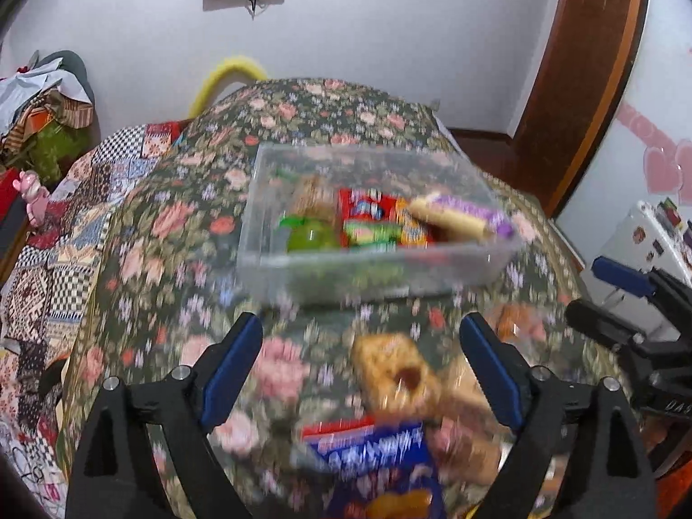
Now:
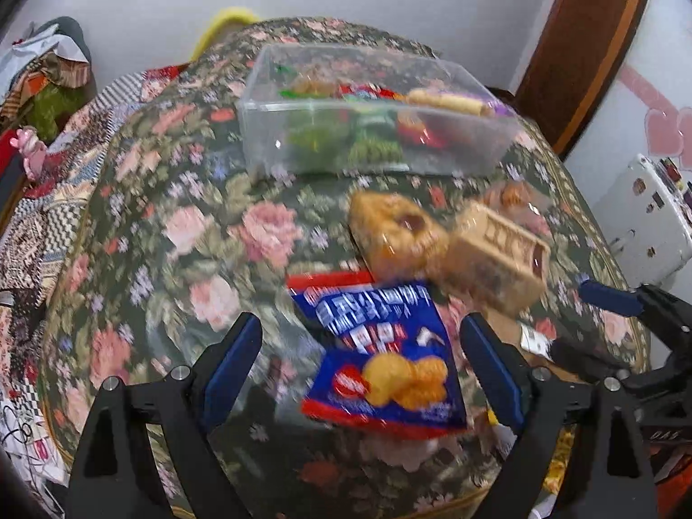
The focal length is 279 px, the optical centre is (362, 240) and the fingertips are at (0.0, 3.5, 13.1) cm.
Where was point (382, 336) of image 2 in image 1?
[381, 479]
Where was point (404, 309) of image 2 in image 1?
[399, 457]
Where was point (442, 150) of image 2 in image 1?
[443, 264]
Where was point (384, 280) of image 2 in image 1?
[383, 424]
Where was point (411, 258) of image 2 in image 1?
[406, 415]
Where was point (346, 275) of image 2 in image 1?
[351, 424]
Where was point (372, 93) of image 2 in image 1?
[373, 204]
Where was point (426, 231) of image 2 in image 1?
[421, 388]
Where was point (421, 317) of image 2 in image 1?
[413, 458]
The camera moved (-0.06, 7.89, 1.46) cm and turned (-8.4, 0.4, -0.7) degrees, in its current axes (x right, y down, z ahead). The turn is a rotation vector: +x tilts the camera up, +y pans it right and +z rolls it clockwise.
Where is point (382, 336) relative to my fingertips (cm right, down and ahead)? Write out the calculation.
Match in image 1: (381, 479)
Lens distortion: too large to triangulate
Estimated depth ≈ 12.6 cm
Right of the camera ≈ 1.0 cm
Down from the camera ≈ 4.5 cm
From the fingertips = (right, down, depth) - fingertips = (1.0, 4.5, 12.6) - (0.0, 3.5, 13.1) = (1.0, 1.0, -0.5) cm
Would closing now pinch that exact spot? yes
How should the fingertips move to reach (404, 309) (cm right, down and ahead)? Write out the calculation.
Match in image 1: (399, 457)
Lens distortion: too large to triangulate
Estimated depth ≈ 14.0 cm
Right of the camera ≈ 2.2 cm
Down from the camera ≈ 3.6 cm
From the fingertips = (right, down, depth) - fingertips = (2.2, 3.6, 14.0) - (0.0, 3.5, 13.1) = (2.2, 0.1, 0.9) cm
Would closing now pinch that exact spot? maybe
